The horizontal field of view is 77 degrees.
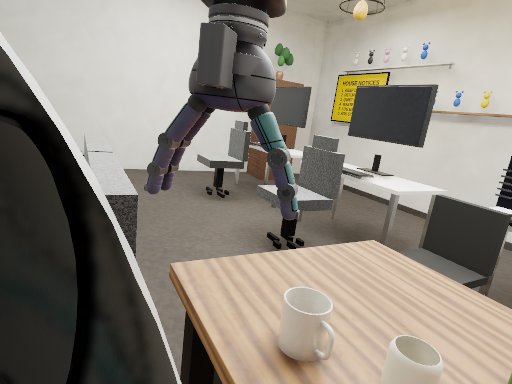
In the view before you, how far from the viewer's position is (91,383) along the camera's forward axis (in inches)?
2.40

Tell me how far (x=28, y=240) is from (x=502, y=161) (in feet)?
16.34

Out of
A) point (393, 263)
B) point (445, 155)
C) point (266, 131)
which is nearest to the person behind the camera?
point (266, 131)

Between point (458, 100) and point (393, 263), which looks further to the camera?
point (458, 100)

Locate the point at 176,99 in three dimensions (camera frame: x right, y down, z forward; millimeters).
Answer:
(-1403, -1632, 5643)

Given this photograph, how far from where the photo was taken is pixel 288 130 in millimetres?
6114

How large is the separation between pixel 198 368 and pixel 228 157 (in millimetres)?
3792

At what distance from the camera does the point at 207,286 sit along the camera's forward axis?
85.9 cm

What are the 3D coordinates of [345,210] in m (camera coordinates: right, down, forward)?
(1.313, 0.271, 4.691)

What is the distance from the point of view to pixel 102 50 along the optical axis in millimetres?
4929

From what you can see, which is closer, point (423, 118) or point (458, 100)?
point (423, 118)

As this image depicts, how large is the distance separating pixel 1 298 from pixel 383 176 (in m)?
3.54

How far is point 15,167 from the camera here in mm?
69

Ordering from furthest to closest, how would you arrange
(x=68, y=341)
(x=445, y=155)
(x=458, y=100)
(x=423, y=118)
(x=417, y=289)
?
(x=445, y=155), (x=458, y=100), (x=423, y=118), (x=417, y=289), (x=68, y=341)

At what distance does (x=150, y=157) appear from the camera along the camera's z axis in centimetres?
569.8

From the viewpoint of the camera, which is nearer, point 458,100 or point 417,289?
point 417,289

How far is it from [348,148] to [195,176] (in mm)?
2967

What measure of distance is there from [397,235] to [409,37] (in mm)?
3270

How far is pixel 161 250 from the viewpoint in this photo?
2.68m

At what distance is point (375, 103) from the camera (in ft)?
10.96

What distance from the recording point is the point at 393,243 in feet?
11.71

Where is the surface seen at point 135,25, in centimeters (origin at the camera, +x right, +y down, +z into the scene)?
(-190.2, -262.8, 504.7)

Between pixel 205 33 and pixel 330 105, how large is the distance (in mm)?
6863
